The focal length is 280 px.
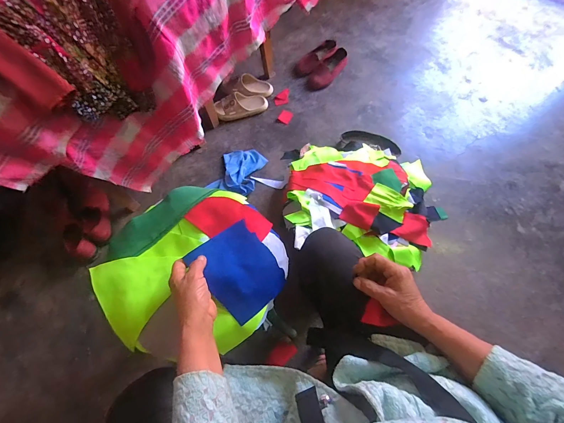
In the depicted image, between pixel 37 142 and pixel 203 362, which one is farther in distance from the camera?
pixel 37 142

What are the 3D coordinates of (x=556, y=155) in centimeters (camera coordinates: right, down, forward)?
(102.5, -20.9, 106.7)

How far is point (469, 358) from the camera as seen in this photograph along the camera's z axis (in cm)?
37.3

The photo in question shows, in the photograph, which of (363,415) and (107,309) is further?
(107,309)

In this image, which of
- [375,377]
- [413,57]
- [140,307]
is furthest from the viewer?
[413,57]

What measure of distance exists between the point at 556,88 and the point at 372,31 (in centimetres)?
82.7

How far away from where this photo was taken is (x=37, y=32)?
1.797ft

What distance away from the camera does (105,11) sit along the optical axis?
0.615m

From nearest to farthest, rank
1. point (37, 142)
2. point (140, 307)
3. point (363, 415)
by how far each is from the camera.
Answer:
point (363, 415) < point (140, 307) < point (37, 142)

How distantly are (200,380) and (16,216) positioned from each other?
964 mm

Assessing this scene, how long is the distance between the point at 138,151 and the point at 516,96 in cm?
149.8

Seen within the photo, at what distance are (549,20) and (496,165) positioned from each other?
102.4 centimetres

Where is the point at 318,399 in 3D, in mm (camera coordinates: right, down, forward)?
(49, 255, 387)

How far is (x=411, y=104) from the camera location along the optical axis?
1.195 metres

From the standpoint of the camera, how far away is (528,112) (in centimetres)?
118.9

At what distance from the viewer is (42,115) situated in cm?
60.6

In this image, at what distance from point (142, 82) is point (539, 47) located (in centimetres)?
172.6

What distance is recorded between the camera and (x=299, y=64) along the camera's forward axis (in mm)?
1194

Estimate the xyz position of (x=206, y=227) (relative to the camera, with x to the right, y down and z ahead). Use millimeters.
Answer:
(-139, 28, 523)

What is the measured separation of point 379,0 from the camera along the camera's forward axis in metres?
1.465

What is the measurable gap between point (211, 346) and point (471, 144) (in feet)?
3.825

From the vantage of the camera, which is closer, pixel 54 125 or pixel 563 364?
pixel 54 125

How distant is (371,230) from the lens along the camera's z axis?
33.96 inches
